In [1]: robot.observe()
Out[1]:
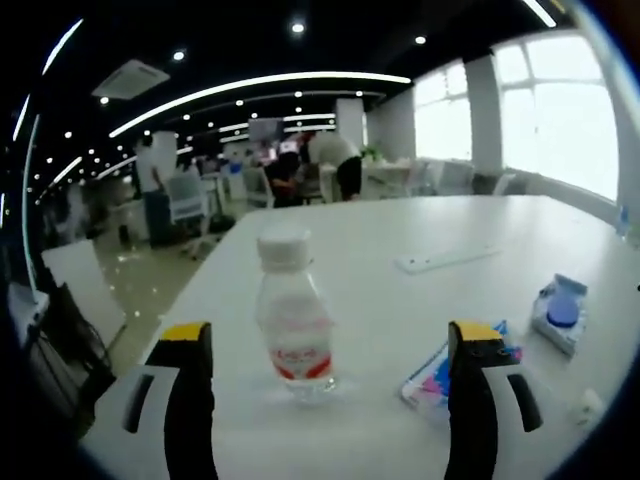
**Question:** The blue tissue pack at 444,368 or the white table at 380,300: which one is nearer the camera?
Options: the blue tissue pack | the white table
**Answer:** the blue tissue pack

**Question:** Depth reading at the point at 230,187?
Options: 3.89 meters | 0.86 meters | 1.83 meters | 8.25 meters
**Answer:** 3.89 meters

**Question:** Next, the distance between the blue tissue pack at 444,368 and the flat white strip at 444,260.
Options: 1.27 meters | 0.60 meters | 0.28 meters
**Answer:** 0.28 meters

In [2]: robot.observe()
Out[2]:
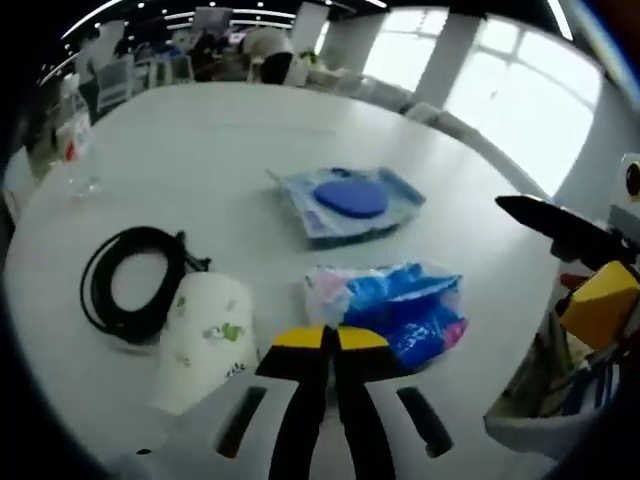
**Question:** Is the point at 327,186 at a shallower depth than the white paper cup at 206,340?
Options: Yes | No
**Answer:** No

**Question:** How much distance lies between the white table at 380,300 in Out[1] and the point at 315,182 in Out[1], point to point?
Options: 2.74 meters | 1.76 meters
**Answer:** 2.74 meters

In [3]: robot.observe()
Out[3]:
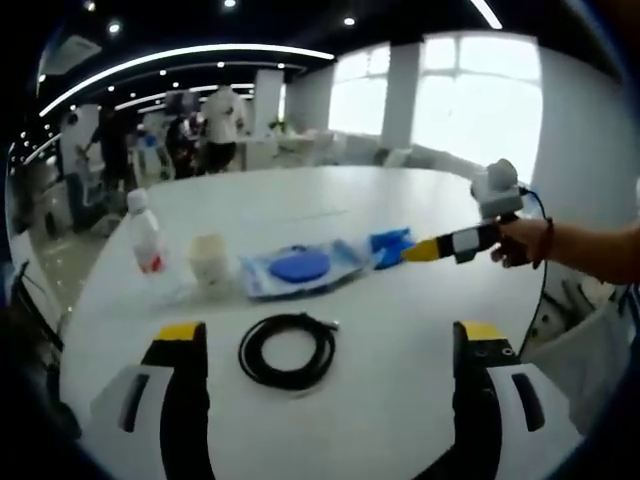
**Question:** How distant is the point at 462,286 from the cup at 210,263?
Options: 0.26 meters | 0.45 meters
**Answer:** 0.45 meters

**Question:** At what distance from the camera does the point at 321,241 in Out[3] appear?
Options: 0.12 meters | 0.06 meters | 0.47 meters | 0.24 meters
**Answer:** 0.47 meters

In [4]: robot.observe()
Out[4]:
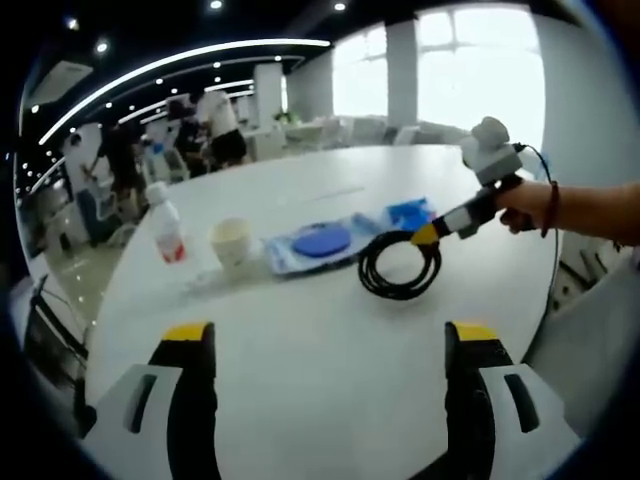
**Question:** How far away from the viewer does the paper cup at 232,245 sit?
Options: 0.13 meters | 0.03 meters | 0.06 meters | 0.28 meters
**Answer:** 0.28 meters

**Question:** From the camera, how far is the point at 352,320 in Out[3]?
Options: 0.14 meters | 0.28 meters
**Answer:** 0.28 meters

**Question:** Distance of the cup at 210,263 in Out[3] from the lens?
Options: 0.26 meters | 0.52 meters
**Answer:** 0.26 meters

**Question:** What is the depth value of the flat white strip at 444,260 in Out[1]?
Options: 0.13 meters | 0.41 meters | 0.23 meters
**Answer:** 0.41 meters

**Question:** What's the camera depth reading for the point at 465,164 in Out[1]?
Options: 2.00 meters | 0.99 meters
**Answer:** 2.00 meters

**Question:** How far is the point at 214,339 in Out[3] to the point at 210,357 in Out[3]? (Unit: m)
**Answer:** 0.03 meters

